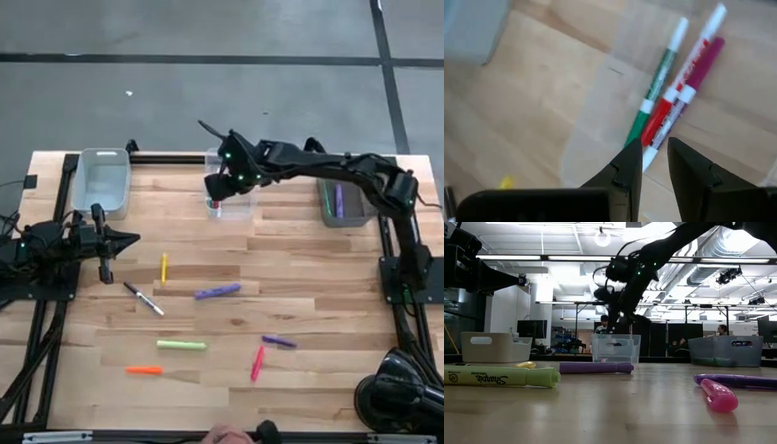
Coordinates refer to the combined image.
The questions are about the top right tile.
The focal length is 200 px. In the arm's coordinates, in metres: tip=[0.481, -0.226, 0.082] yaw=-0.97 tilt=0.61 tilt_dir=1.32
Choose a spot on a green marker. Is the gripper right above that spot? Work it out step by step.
Green marker: at (651, 98)
Going straight down, the gripper lands at: (685, 138)
Gap right in the picture ≈ -0.025 m
Gap up in the picture ≈ 0.036 m
Picture right, in the arm's axes = (cos(yaw), sin(yaw)) = (cos(-0.97), sin(-0.97)) = (0.565, -0.825)
Picture up, in the arm's axes = (-sin(yaw), cos(yaw)) = (0.825, 0.565)
Move = gap right × picture right + gap up × picture up = -0.025 × (0.565, -0.825) + 0.036 × (0.825, 0.565) = (0.016, 0.041) m
Target = tip + move = (0.481, -0.226) + (0.016, 0.041) = (0.497, -0.185) m
Distance to move = √(0.016² + 0.041²) = 0.044 m
Lined up (within 0.02 m)? 0.044 ≥ 0.02, so no
